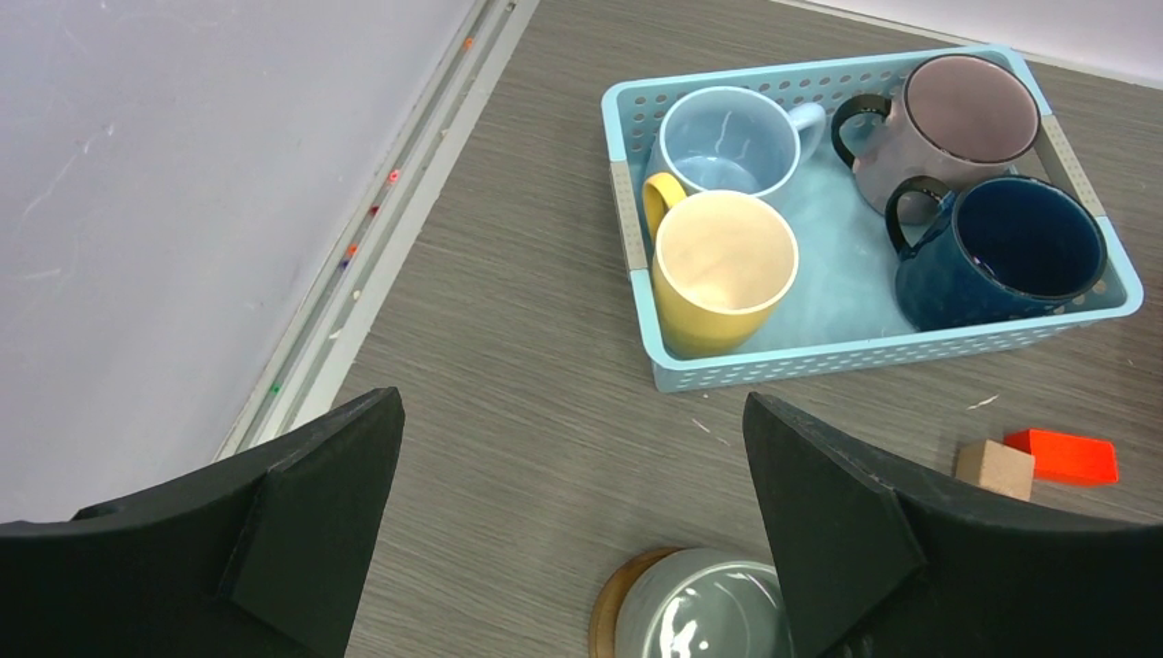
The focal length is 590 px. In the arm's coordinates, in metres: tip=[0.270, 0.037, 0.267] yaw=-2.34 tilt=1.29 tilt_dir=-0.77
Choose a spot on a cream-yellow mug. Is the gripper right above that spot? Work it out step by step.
Cream-yellow mug: pixel (724, 266)
Spot straight below the gripper: (578, 519)
Error right in the image ≈ 0.086 m
Error up in the image ≈ 0.129 m
Image right, in the arm's axes = (cos(yaw), sin(yaw)) = (cos(-2.34), sin(-2.34)) = (-0.696, -0.718)
Image up, in the arm's axes = (-sin(yaw), cos(yaw)) = (0.718, -0.696)
Move = error right · image right + error up · image up = 0.086 · (-0.696, -0.718) + 0.129 · (0.718, -0.696) = (0.033, -0.152) m
New position = tip + move = (0.270, 0.037) + (0.033, -0.152) = (0.303, -0.115) m
Distance to move = √(0.033² + (-0.152)²) = 0.156 m
Lined up (within 0.02 m)? 0.156 ≥ 0.02, so no
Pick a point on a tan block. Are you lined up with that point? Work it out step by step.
Tan block: pixel (994, 466)
Spot straight below the gripper: (578, 519)
Error right in the image ≈ 0.256 m
Error up in the image ≈ 0.025 m
Image right, in the arm's axes = (cos(yaw), sin(yaw)) = (cos(-2.34), sin(-2.34)) = (-0.696, -0.718)
Image up, in the arm's axes = (-sin(yaw), cos(yaw)) = (0.718, -0.696)
Move = error right · image right + error up · image up = 0.256 · (-0.696, -0.718) + 0.025 · (0.718, -0.696) = (-0.160, -0.201) m
New position = tip + move = (0.270, 0.037) + (-0.160, -0.201) = (0.110, -0.164) m
Distance to move = √((-0.160)² + (-0.201)²) = 0.257 m
Lined up (within 0.02 m)? 0.257 ≥ 0.02, so no
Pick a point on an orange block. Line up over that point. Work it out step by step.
Orange block: pixel (1071, 458)
Spot straight below the gripper: (578, 519)
Error right in the image ≈ 0.307 m
Error up in the image ≈ 0.030 m
Image right, in the arm's axes = (cos(yaw), sin(yaw)) = (cos(-2.34), sin(-2.34)) = (-0.696, -0.718)
Image up, in the arm's axes = (-sin(yaw), cos(yaw)) = (0.718, -0.696)
Move = error right · image right + error up · image up = 0.307 · (-0.696, -0.718) + 0.030 · (0.718, -0.696) = (-0.192, -0.241) m
New position = tip + move = (0.270, 0.037) + (-0.192, -0.241) = (0.078, -0.204) m
Distance to move = √((-0.192)² + (-0.241)²) = 0.308 m
Lined up to begin with (within 0.02 m)? 0.308 ≥ 0.02, so no
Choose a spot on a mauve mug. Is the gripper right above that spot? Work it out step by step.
Mauve mug: pixel (963, 117)
Spot straight below the gripper: (578, 519)
Error right in the image ≈ 0.258 m
Error up in the image ≈ 0.244 m
Image right, in the arm's axes = (cos(yaw), sin(yaw)) = (cos(-2.34), sin(-2.34)) = (-0.696, -0.718)
Image up, in the arm's axes = (-sin(yaw), cos(yaw)) = (0.718, -0.696)
Move = error right · image right + error up · image up = 0.258 · (-0.696, -0.718) + 0.244 · (0.718, -0.696) = (-0.004, -0.355) m
New position = tip + move = (0.270, 0.037) + (-0.004, -0.355) = (0.266, -0.318) m
Distance to move = √((-0.004)² + (-0.355)²) = 0.355 m
Lined up (within 0.02 m)? 0.355 ≥ 0.02, so no
